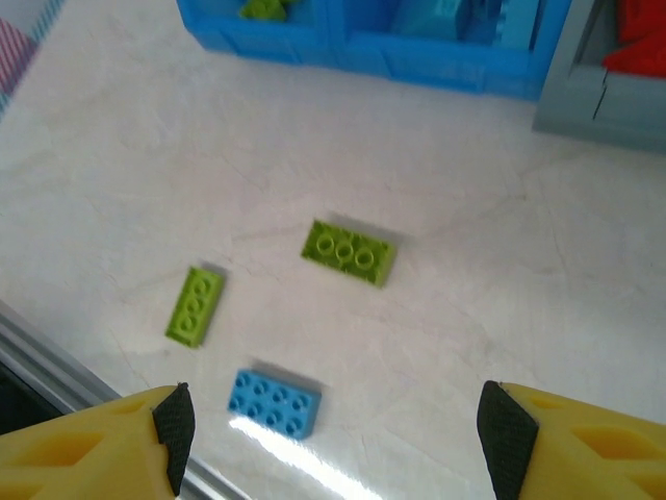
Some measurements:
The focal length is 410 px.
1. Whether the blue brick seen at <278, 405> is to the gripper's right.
No
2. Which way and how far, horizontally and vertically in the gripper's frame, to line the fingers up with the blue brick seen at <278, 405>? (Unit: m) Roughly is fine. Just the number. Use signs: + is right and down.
[-0.04, 0.15]
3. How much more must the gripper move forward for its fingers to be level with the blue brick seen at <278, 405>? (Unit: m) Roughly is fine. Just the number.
0.14
